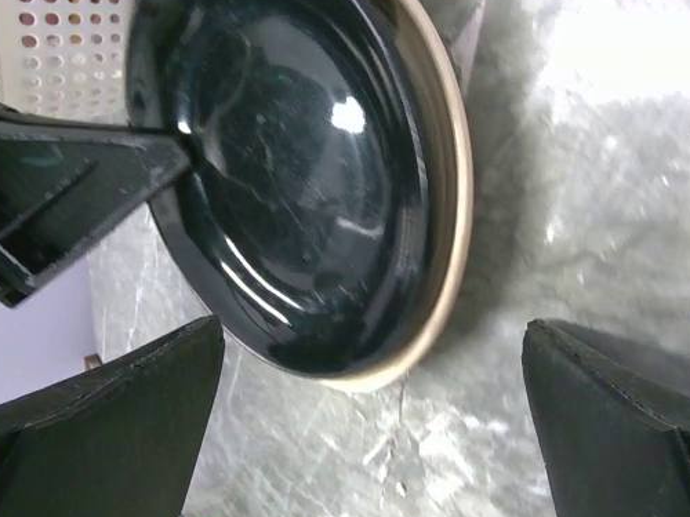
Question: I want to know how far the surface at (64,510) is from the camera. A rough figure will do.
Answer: 3 inches

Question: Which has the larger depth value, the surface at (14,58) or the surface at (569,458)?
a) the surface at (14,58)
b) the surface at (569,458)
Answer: a

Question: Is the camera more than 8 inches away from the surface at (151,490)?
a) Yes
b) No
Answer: b

